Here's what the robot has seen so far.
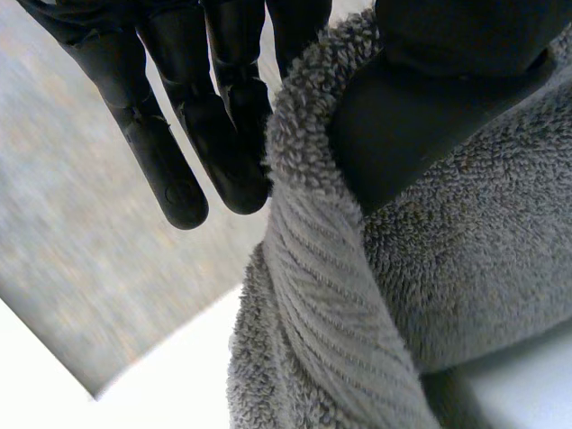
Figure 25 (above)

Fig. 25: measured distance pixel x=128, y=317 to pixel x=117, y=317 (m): 0.02
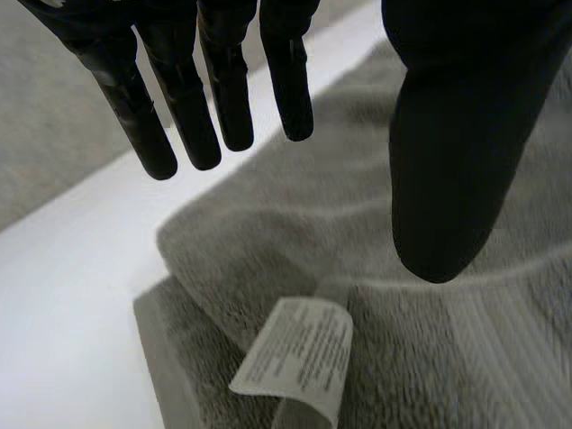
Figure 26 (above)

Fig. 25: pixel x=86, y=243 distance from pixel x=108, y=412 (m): 0.26
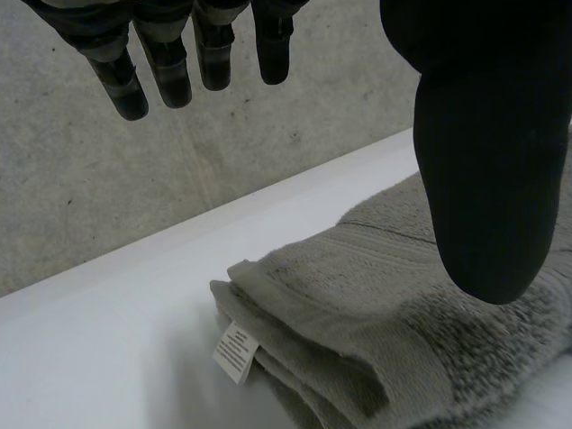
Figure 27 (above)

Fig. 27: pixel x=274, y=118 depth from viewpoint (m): 0.66
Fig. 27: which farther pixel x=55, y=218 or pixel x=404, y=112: pixel x=404, y=112
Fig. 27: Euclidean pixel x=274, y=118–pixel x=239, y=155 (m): 0.10
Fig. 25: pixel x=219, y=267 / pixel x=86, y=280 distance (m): 0.22
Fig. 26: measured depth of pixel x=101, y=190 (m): 0.56
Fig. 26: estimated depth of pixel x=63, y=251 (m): 0.45
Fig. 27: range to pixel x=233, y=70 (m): 0.63
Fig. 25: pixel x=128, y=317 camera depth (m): 0.60
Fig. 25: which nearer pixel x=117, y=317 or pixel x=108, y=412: pixel x=108, y=412
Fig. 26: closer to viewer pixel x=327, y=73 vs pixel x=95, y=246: pixel x=95, y=246
